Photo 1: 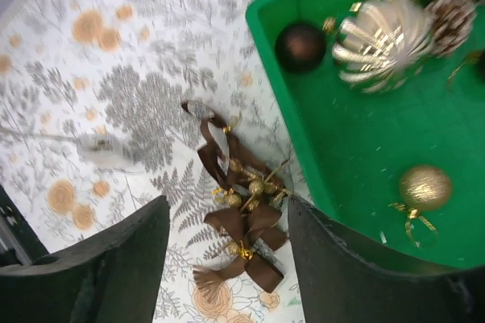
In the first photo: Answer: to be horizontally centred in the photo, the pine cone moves left.
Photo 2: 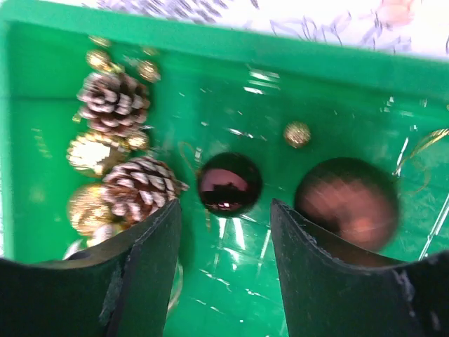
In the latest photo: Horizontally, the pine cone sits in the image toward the left.
